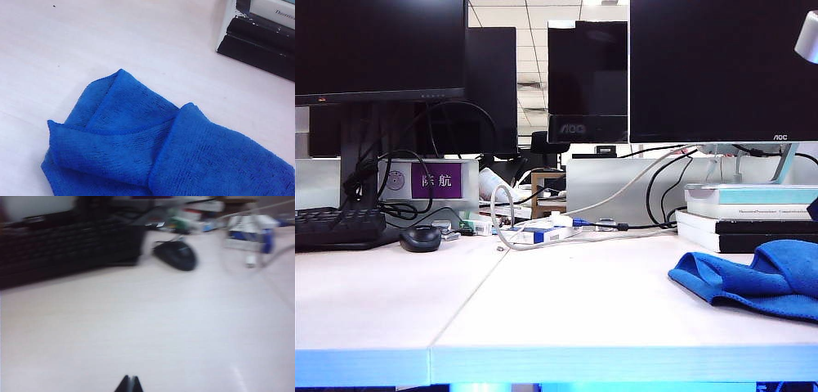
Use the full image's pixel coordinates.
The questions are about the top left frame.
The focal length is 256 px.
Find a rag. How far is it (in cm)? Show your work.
Location: (170, 172)
Opposite edges: (44, 160), (283, 160)
Size in the image = 283 − 44 = 239 px
Physical size ≈ 18.5 cm
Distance = focal length × physical size / size in the image = 256 × 18.5 / 239 = 19.8 cm
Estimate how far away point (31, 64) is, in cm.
26.6
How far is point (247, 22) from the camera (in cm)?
31.6
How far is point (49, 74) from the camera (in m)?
0.262
